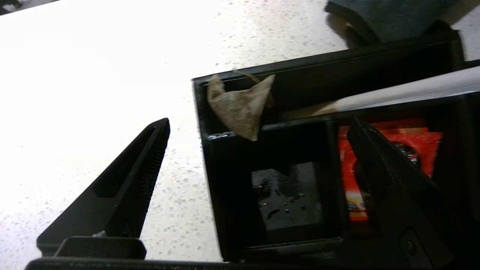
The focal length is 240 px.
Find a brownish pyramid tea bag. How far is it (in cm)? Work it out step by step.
Position in the image: (240, 107)
Edge pixels: (208, 101), (264, 107)
Span in the image = sqrt((264 - 208)**2 + (107 - 101)**2) = 56 px
Real span ~ 3.4 cm
Depth = focal length * real span / span in the image = 240 * 3.4 / 56 = 14.6 cm
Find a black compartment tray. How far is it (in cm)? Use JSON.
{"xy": [210, 169], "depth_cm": 15.4}
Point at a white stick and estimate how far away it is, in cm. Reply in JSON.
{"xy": [404, 92], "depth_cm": 14.7}
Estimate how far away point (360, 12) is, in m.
0.209
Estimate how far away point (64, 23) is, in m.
0.294
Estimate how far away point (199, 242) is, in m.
0.222
